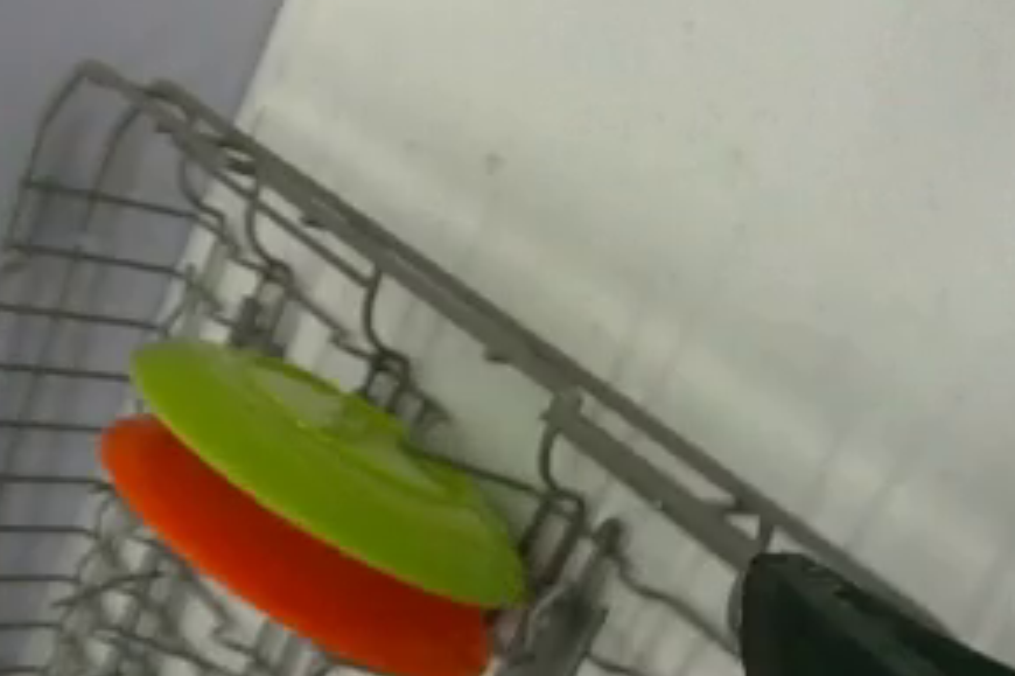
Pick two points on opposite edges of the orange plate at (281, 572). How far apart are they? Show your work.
Actual span ~ 13.3 cm
Opposite edges: (99, 455), (478, 673)
Span in pixels = sqrt((478 - 99)**2 + (673 - 455)**2) = 437 px
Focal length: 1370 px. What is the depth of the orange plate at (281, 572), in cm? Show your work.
Depth = focal length * actual span / span in pixels = 1370 * 13.3 / 437 = 41.7 cm
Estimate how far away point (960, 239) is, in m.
0.38
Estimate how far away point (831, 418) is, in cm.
40.6
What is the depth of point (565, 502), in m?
0.47
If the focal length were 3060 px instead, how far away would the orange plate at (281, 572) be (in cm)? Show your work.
Depth = focal length * actual span / span in pixels = 3060 * 13.3 / 437 = 93.1 cm
